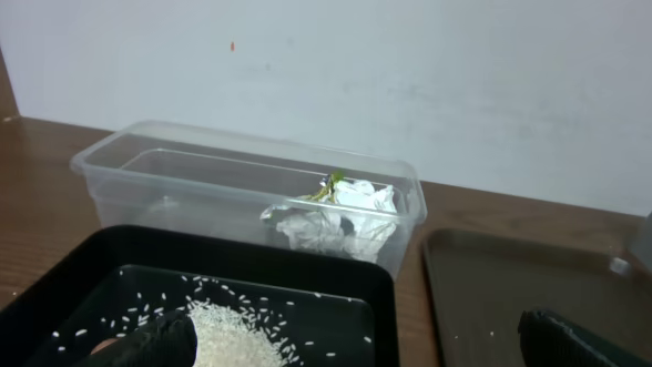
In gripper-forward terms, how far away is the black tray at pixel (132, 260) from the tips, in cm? 21.0
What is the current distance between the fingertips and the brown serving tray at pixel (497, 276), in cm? 37.7
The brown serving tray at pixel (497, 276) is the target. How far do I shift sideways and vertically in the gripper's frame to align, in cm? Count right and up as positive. (16.9, -19.7)
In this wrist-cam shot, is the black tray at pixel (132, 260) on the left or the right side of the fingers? left
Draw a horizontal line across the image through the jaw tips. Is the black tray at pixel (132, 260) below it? no
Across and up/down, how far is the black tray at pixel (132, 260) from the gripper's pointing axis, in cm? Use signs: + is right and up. (-21.3, -12.9)
